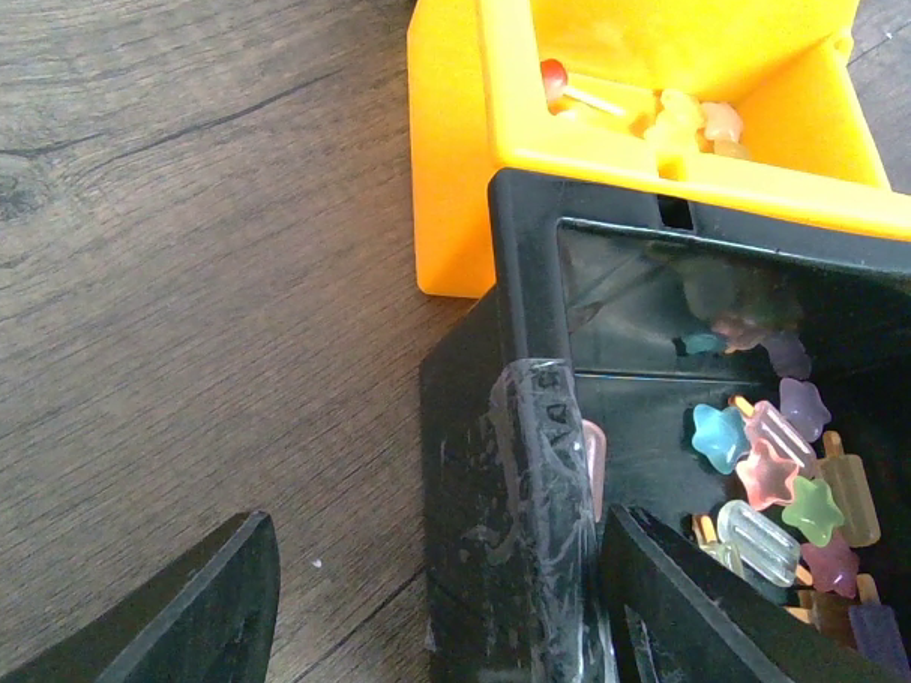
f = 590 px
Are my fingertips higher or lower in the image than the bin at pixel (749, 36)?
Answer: Lower.
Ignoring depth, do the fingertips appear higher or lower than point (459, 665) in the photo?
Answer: Higher.
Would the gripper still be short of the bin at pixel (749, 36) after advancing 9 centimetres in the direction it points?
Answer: Yes.
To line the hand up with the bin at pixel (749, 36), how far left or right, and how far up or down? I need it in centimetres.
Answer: 11.0 right; 7.9 up
